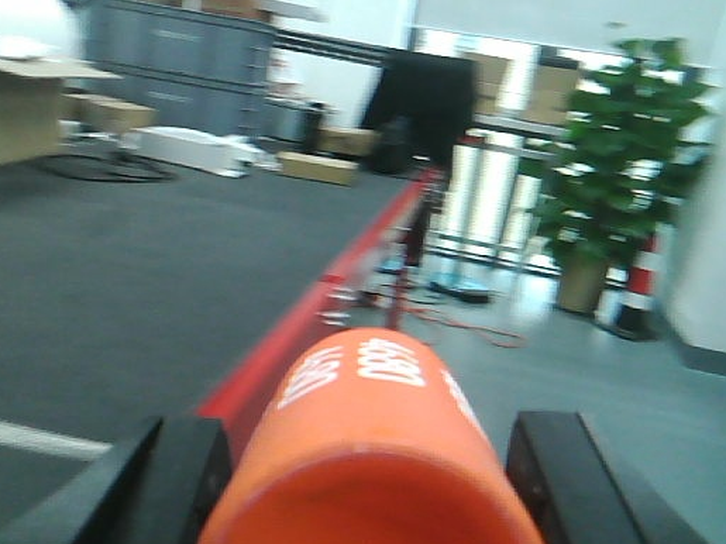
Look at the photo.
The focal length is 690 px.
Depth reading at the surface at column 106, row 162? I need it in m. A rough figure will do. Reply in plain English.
In this image, the depth of the surface at column 106, row 162 is roughly 2.0 m.
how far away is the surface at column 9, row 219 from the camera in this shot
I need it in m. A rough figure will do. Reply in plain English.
From the lens, the surface at column 9, row 219 is about 1.4 m away.
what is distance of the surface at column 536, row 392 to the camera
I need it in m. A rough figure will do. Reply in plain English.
In this image, the depth of the surface at column 536, row 392 is roughly 2.7 m.
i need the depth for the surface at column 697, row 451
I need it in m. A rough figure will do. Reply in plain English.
The surface at column 697, row 451 has a depth from the camera of 2.4 m.
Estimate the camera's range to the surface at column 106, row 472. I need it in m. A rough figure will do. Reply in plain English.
Judging by eye, the surface at column 106, row 472 is 0.1 m from the camera.
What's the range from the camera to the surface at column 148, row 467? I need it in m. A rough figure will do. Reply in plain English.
The distance between the lens and the surface at column 148, row 467 is 0.1 m.
